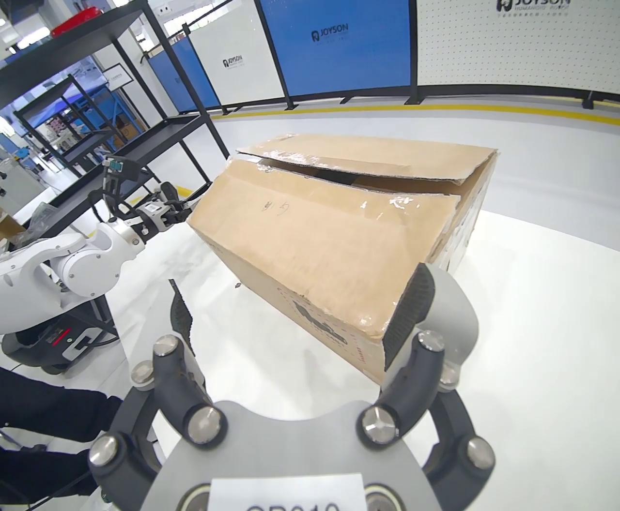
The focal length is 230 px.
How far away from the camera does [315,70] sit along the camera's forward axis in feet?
7.90

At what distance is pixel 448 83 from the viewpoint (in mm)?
1838

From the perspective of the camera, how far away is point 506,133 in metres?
1.46

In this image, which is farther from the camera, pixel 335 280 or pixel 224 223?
pixel 224 223

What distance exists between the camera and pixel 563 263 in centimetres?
29.9

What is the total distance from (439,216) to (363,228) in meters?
0.06

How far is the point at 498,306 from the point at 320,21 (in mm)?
2747

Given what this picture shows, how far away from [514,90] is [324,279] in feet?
7.90

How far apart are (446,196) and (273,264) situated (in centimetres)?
15.4

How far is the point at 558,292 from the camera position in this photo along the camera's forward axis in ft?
0.92

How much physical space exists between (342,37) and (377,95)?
0.59 m

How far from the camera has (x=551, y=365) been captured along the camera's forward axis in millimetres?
239

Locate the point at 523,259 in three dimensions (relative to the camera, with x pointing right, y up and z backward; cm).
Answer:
(30.3, -1.2, -31.9)

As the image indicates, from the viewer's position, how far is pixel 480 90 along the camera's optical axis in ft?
5.73

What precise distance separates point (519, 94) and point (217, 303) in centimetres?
245.6

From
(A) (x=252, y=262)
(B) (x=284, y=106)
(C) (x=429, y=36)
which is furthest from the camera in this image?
(B) (x=284, y=106)

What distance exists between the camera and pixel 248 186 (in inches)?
11.43

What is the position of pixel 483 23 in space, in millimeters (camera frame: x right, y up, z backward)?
(1190, 1552, -1428)

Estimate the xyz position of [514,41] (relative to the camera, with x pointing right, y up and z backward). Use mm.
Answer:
(1383, 1409, -1400)

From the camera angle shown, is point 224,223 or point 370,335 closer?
point 370,335

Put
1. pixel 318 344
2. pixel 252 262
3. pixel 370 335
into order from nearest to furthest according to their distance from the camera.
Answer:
pixel 370 335
pixel 252 262
pixel 318 344

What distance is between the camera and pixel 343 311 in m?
0.17

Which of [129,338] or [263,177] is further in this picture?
[129,338]
